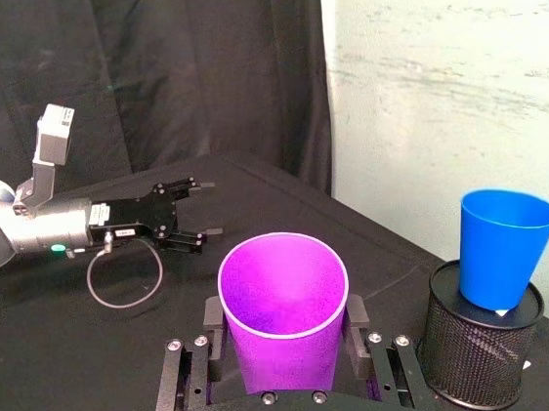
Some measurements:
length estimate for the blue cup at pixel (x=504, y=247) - 9.6 centimetres.
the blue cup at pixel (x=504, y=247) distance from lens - 26.9 centimetres.
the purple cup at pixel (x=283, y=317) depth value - 18.1 centimetres.
